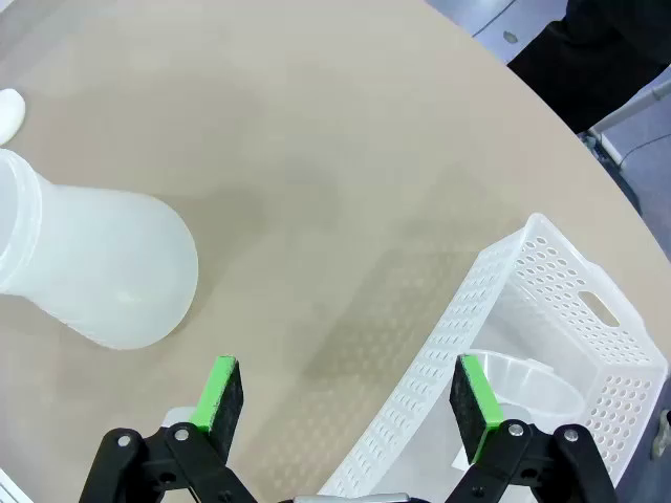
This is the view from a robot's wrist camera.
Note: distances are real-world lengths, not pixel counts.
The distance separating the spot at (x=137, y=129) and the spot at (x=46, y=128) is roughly 0.092 m.
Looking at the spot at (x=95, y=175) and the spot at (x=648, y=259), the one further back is the spot at (x=648, y=259).
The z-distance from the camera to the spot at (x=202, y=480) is 0.071 m.
